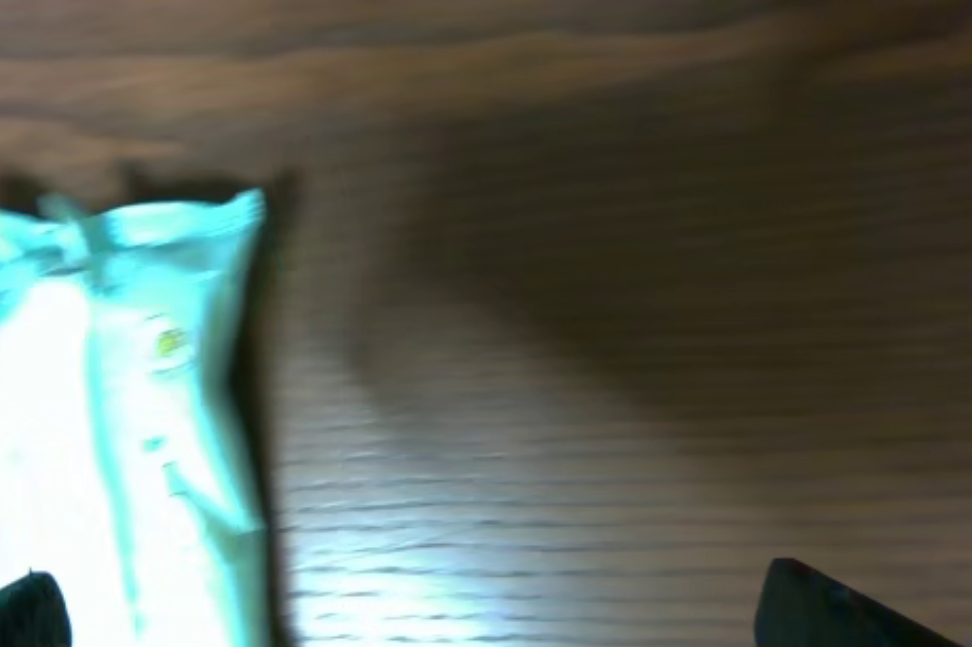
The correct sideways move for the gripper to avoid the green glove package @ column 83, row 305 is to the right.
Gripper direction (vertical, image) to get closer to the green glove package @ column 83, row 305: up.
